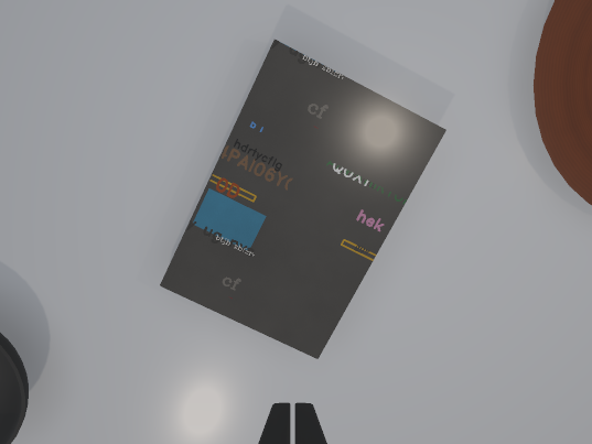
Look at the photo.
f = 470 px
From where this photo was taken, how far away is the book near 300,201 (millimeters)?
It's about 345 mm away.

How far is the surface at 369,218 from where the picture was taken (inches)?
It's about 13.7 in away.

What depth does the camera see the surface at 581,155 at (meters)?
That's 0.351 m.

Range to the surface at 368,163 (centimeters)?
Close to 33.9 cm.

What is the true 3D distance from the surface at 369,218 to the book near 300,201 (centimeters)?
5.3 cm

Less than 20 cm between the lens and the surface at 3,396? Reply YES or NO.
NO

